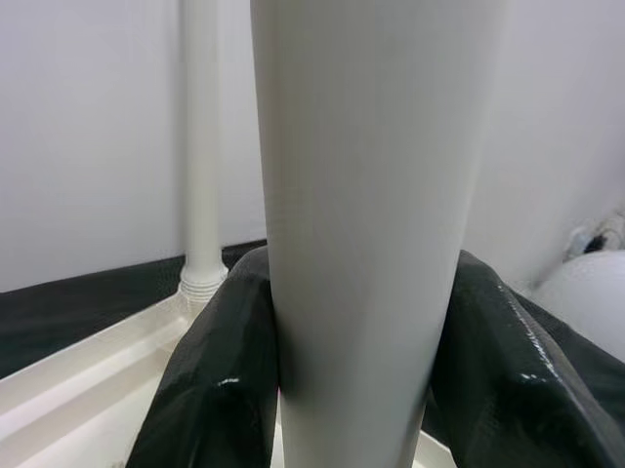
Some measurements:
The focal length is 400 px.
Estimate the distance from the camera to the point at (169,59). Report lengths in mm. Answer in JSON.
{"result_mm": 388}

Is the point at (165,64) less than 500 mm away from where the picture was taken? Answer in JSON.
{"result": true}

I'd like to know the distance between the point at (362,81) and the point at (37,384). Report lengths in mm. Answer in JSON.
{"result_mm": 361}

Camera-to-point at (12,391) range, in mm? Answer in JSON.
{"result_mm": 294}

The point at (187,41) or the point at (362,81), which one's closer? Answer in JSON.
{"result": "point at (362,81)"}

I need the actual distance from the point at (165,64) to the point at (187,41), not the on-screen one. Report lengths in mm. Answer in JSON.
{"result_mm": 71}

What's the straight distance from the point at (169,59) over to the point at (12,391), in mm? Answer in JSON.
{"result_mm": 315}

How far is the point at (123,337) from me, looking through this camera, in mm? Answer in JSON.
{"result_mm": 343}

